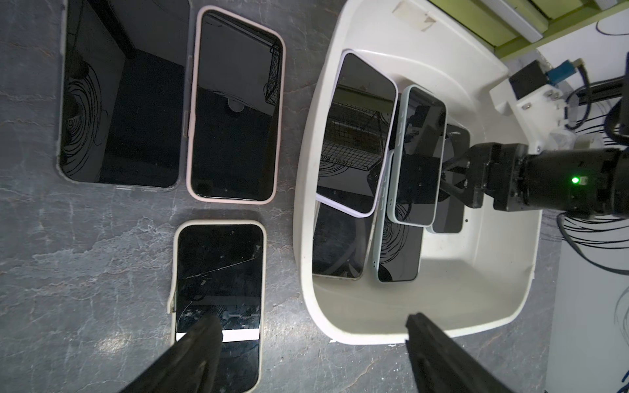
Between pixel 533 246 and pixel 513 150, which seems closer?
pixel 513 150

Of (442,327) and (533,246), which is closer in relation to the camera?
(442,327)

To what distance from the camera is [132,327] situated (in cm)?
17.4

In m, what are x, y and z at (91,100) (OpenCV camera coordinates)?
(-0.157, -0.066, 0.155)

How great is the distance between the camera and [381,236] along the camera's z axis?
0.817ft

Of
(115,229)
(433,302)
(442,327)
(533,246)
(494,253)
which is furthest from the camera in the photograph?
(494,253)

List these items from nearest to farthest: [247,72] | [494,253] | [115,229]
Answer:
[115,229] → [247,72] → [494,253]

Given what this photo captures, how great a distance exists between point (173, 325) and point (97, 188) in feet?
0.38

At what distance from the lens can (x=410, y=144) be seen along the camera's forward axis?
252mm

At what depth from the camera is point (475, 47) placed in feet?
0.73

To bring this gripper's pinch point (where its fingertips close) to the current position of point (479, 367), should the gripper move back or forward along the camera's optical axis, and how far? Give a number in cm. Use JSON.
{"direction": "back", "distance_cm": 3.3}

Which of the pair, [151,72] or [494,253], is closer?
[151,72]

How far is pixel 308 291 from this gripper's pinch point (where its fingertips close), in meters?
0.06

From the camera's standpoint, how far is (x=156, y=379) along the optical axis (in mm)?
61

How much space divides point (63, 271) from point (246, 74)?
198mm

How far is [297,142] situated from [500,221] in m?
0.34

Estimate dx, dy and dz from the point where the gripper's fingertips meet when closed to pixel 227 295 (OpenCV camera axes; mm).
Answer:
(-76, 30, 100)

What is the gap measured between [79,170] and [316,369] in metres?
0.28

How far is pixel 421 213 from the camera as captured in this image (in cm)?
26.5

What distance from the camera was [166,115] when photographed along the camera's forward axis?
175mm

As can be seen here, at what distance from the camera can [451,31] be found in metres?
0.21

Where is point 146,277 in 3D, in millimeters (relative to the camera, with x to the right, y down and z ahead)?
(-134, 59, 178)

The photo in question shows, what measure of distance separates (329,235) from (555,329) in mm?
717

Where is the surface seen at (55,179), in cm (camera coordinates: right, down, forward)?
(-17.9, -1.3, 15.3)

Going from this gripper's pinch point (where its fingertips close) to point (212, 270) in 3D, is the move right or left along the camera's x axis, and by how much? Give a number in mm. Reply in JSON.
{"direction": "left", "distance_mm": 87}

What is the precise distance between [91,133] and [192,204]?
0.08m

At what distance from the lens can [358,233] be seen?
236mm
